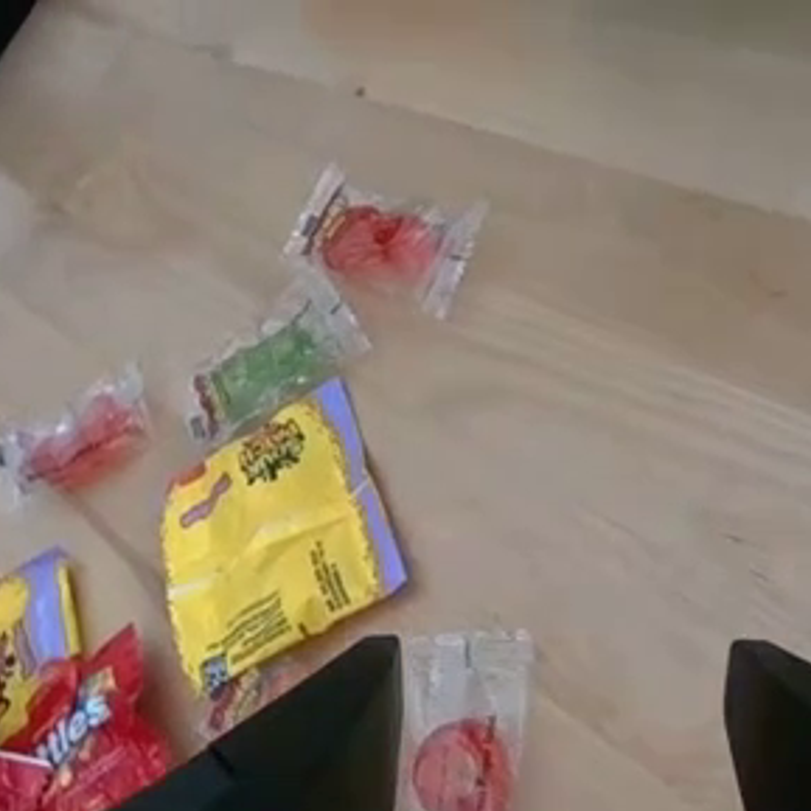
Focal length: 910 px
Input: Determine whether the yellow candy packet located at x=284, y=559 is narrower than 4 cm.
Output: nope
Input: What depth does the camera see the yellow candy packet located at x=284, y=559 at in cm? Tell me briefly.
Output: Looking through the camera, the yellow candy packet located at x=284, y=559 is about 27.1 cm away.
